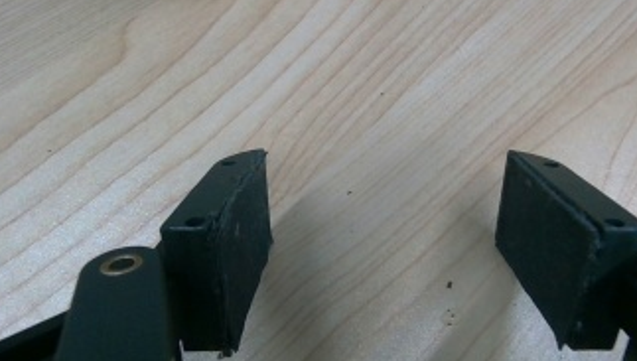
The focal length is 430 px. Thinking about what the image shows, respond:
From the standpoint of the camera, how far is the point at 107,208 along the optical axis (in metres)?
0.114

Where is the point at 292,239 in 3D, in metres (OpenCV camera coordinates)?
(-0.006, 0.015, 0.106)

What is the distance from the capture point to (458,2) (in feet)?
0.463

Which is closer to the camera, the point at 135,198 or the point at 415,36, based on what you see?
the point at 135,198

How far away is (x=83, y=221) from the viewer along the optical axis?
11.2 cm

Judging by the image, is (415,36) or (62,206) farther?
(415,36)

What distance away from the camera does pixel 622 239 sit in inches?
2.40

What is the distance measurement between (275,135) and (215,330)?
2.42 inches

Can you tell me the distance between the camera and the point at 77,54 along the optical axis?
0.139 meters

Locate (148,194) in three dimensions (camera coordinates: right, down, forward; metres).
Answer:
(-0.044, 0.004, 0.115)

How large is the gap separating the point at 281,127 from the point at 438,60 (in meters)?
0.053

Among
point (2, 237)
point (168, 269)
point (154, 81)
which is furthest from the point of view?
point (154, 81)

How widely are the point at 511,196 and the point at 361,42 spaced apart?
0.072m

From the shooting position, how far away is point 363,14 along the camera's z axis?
0.141m

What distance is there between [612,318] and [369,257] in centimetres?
5.2

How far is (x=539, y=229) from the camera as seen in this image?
0.255ft

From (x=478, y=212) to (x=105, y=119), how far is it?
4.19 inches

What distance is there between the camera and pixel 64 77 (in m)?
0.135

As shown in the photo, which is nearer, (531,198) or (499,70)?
(531,198)

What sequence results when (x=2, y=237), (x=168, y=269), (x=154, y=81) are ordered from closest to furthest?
(x=168, y=269) → (x=2, y=237) → (x=154, y=81)

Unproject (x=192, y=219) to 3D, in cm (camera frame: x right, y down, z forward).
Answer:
(-2.0, 0.6, 7.1)

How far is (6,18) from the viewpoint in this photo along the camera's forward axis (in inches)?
5.82
